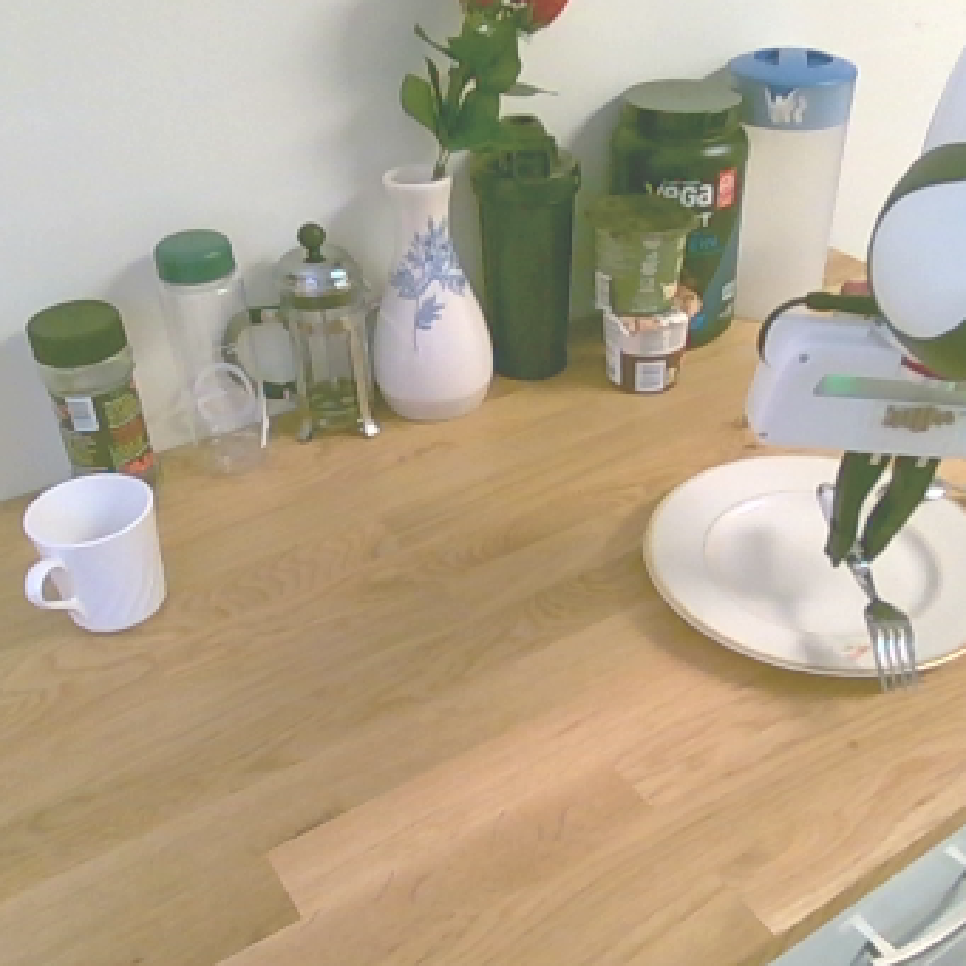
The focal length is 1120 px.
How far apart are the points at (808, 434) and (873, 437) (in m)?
0.04
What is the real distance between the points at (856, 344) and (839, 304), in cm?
2.4
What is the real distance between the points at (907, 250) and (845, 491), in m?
0.27
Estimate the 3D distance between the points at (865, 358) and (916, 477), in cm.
10.3
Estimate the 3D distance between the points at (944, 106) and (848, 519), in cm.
26.0
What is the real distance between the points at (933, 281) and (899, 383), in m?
0.19
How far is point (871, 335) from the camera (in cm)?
63.3
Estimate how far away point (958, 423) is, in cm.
66.0
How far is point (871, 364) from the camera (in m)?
0.63
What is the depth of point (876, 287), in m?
0.50
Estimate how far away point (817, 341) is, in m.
0.63
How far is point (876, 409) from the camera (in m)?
0.65
